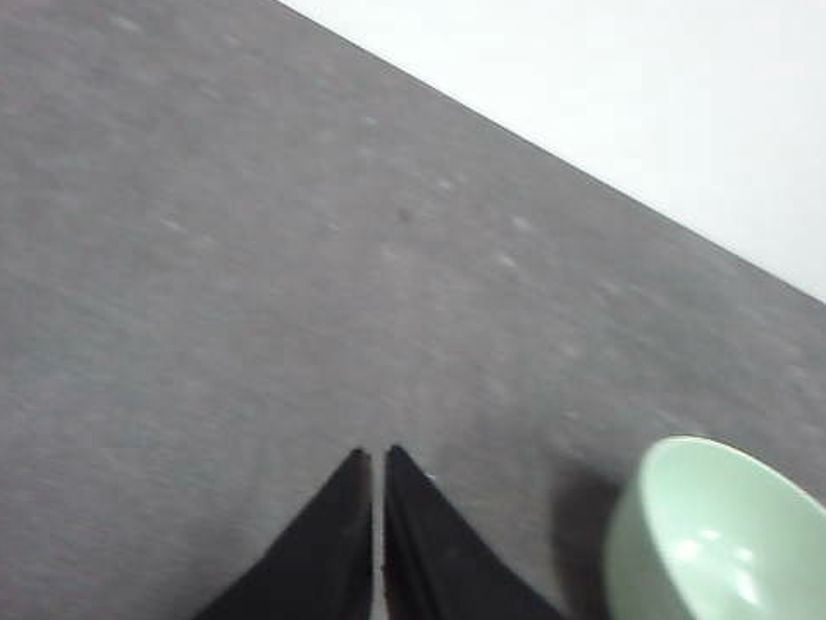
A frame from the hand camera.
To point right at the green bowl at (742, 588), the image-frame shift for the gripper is down.
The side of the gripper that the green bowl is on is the right.
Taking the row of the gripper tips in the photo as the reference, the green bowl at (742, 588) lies below it.
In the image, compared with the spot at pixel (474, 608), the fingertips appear higher.
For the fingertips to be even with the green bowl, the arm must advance 16.4 centimeters.
